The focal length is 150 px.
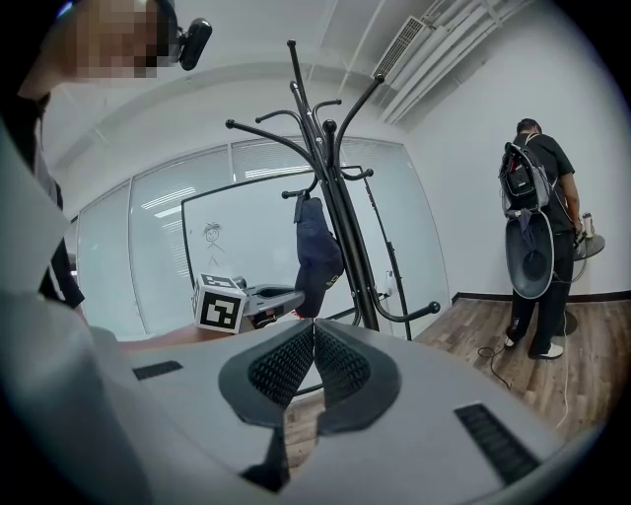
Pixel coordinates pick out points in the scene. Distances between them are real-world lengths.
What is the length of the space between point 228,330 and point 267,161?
54.36 inches

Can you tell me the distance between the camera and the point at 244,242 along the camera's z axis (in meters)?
0.757

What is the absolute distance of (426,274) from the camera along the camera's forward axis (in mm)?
1507

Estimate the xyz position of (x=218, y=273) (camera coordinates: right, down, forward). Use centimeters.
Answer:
(-52.2, 13.2, 70.7)

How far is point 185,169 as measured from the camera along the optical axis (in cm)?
98.7

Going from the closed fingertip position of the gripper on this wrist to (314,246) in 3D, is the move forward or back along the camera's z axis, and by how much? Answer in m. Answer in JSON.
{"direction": "forward", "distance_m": 0.171}

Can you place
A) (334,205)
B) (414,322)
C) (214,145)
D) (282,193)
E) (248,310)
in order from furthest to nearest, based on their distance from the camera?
1. (414,322)
2. (214,145)
3. (282,193)
4. (334,205)
5. (248,310)

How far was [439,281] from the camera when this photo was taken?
156.8 centimetres

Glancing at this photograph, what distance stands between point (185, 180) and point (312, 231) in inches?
56.68

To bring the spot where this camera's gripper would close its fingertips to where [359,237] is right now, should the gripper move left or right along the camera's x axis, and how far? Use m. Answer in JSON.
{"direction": "right", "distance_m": 0.091}

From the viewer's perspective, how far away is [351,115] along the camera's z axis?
24.4 cm

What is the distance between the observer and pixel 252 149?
116.0 cm

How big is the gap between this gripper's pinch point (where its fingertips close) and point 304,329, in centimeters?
1.6

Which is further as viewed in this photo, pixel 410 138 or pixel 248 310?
pixel 410 138

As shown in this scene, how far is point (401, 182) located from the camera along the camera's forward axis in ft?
5.151

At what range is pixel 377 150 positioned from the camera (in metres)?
1.541

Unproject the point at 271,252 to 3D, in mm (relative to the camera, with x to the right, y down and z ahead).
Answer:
(-240, 22, 783)

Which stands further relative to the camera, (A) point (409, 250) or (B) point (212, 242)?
(A) point (409, 250)

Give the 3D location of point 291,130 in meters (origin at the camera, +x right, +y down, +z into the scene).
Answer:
(-0.248, -1.180, 1.247)

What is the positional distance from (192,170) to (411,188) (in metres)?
2.367

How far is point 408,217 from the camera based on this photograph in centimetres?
152.4

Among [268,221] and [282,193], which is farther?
[268,221]

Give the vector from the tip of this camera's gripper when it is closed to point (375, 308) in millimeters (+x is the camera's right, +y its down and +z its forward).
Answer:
(130, 71, 181)

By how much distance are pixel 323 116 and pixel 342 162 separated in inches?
25.39

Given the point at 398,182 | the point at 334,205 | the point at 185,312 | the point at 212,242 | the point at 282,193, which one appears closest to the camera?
the point at 334,205

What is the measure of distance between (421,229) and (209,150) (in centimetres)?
239.9

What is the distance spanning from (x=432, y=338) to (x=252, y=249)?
1.777 metres
